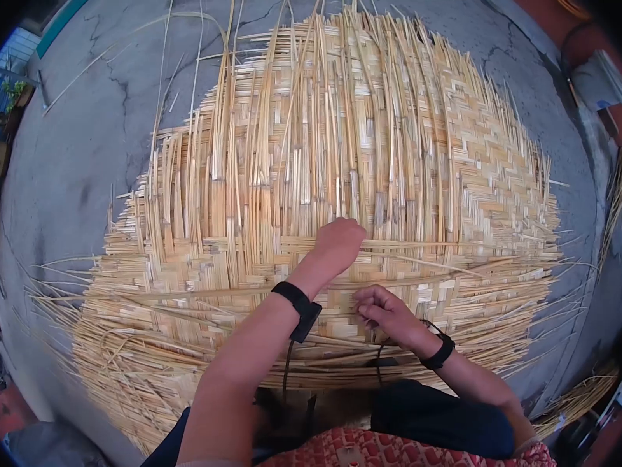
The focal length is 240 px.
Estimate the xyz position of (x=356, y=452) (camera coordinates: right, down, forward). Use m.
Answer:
(0.050, 0.234, 0.172)

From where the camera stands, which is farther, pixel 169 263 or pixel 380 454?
pixel 169 263

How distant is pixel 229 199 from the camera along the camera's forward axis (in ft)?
1.524

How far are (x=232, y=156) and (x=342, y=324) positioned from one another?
1.406ft

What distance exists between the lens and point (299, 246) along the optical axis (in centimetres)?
47.7

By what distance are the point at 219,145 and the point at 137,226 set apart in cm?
26.9

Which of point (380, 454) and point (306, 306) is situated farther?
point (306, 306)

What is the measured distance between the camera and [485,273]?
49.7 centimetres

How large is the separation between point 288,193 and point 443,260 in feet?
1.224

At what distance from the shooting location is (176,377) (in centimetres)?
49.5

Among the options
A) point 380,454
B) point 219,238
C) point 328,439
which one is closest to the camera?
point 380,454

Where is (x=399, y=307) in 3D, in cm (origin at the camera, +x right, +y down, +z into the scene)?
(14.4, 11.8, 35.4)

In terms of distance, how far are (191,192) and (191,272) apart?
17.3 cm

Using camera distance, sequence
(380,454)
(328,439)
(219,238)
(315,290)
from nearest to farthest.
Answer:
(380,454), (328,439), (315,290), (219,238)

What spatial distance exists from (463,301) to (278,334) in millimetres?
480

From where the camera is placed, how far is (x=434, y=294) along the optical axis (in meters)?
0.495

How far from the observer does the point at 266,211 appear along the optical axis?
1.533 feet

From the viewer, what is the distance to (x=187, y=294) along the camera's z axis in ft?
1.543

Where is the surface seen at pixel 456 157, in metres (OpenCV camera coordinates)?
(0.354, -0.189, 0.483)

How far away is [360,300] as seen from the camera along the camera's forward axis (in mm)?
421

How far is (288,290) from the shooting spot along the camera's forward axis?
0.337 meters

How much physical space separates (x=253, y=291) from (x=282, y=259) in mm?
94

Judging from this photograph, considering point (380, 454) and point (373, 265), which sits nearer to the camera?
point (380, 454)
